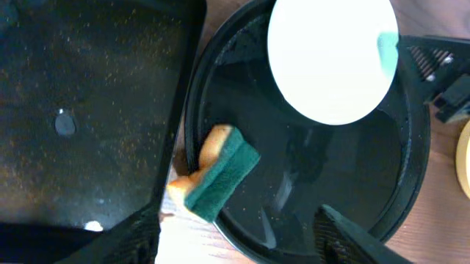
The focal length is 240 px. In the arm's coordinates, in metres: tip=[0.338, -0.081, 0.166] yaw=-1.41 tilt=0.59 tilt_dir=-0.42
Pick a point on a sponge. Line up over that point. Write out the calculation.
Sponge: pixel (200, 191)
Where the gripper would land: (180, 167)
Gap right in the image ~ 0.013 m
Gap up in the image ~ -0.018 m
Image right, in the arm's axes = (cos(yaw), sin(yaw)) = (cos(-1.41), sin(-1.41)) = (0.160, -0.987)
Image up, in the arm's axes = (-sin(yaw), cos(yaw)) = (0.987, 0.160)
Move = gap right * image right + gap up * image up = 0.013 * (0.160, -0.987) + (-0.018) * (0.987, 0.160) = (-0.016, -0.016) m
Goal = tip + move = (0.338, -0.081) + (-0.016, -0.016) = (0.322, -0.097) m
Length of the move = sqrt((-0.016)**2 + (-0.016)**2) = 0.023 m
Lined up already (within 0.02 m)? 0.023 >= 0.02, so no
